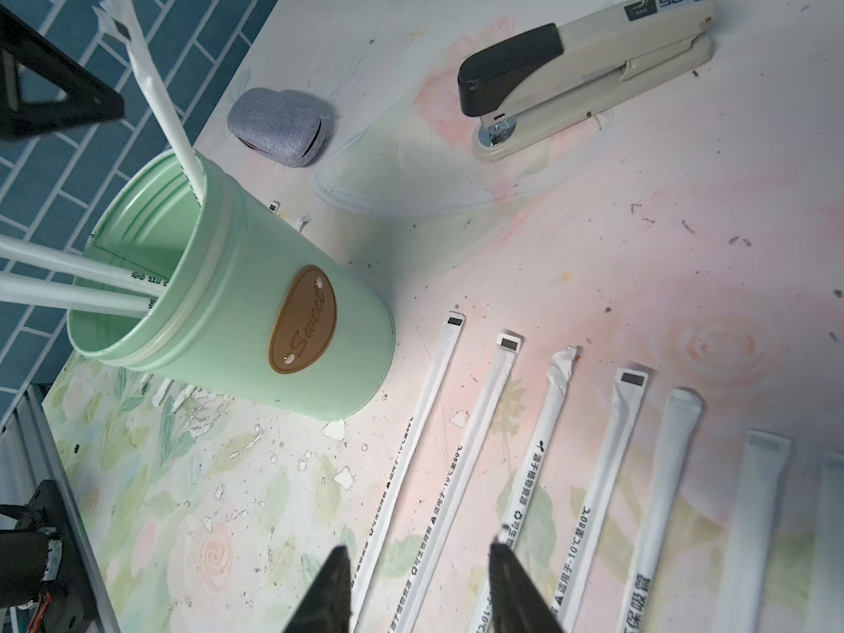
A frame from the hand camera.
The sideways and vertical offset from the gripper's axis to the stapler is 11 centimeters to the right and 13 centimeters up.
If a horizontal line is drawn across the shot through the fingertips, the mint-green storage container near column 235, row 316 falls above it.
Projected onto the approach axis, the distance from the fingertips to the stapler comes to 23 centimeters.
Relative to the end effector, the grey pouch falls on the left.
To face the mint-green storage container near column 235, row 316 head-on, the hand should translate 8 centimeters to the left and 2 centimeters up.
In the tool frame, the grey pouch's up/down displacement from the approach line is 10 centimeters up.
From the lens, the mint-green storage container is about 18 centimeters away.
